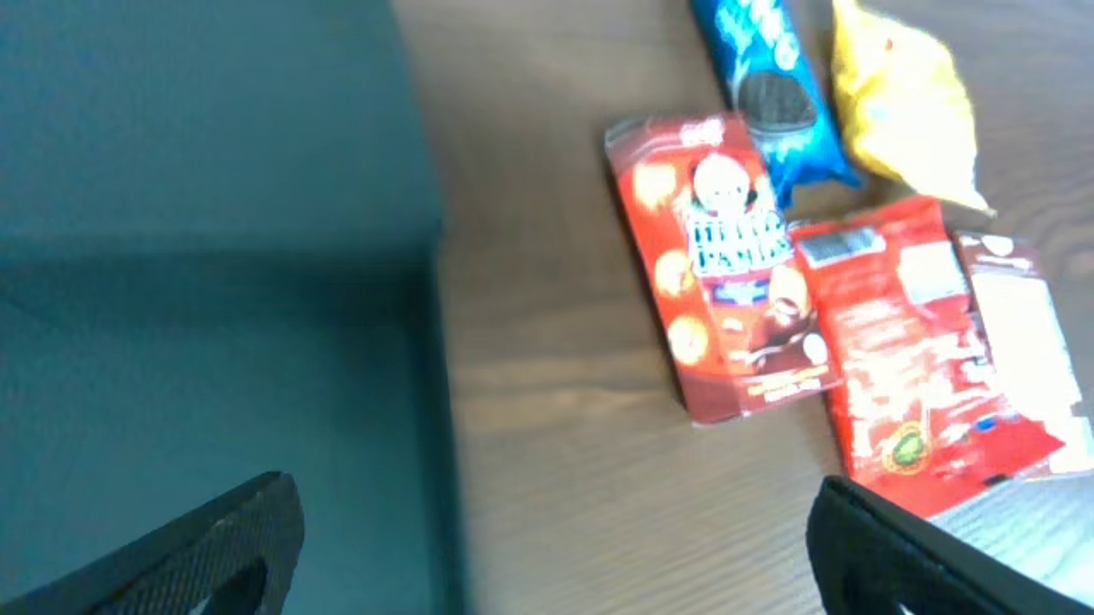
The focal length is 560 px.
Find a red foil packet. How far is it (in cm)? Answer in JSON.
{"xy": [708, 228], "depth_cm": 26.1}
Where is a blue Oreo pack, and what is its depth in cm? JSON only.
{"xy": [746, 26], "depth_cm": 31.4}
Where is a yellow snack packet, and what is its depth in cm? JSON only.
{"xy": [901, 99], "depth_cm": 33.8}
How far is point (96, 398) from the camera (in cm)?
19.9
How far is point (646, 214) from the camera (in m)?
0.266
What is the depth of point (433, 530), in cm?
22.4
